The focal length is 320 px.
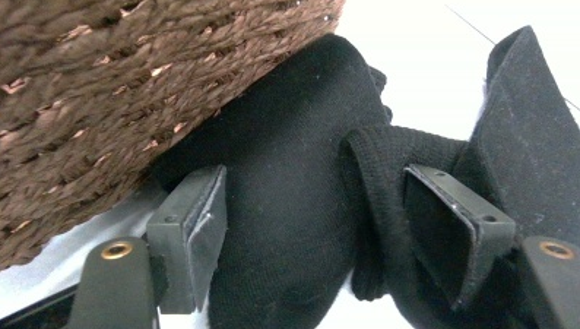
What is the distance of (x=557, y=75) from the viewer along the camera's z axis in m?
0.169

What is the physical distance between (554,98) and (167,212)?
0.162 meters

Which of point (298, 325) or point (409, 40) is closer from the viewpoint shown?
point (298, 325)

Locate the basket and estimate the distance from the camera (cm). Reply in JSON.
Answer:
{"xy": [85, 85], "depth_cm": 7.0}

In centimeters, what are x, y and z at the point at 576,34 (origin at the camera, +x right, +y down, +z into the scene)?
(16.5, -7.5, 18.5)

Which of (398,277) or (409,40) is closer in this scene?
(398,277)

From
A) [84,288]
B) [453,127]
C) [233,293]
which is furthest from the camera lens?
[453,127]

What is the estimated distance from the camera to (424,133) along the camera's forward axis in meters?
0.099

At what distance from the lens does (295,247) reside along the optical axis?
3.55 inches

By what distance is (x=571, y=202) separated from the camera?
117 millimetres

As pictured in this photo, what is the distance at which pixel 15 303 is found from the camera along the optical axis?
9.5 centimetres

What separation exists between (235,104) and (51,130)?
1.83 inches

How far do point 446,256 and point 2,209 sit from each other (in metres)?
0.110

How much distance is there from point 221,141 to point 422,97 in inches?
4.10

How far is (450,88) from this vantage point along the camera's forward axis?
0.155 m

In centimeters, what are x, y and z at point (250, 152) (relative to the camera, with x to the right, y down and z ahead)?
(-1.2, -0.3, 9.3)

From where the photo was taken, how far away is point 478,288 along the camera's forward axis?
0.225 feet

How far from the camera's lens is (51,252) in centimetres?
10.1
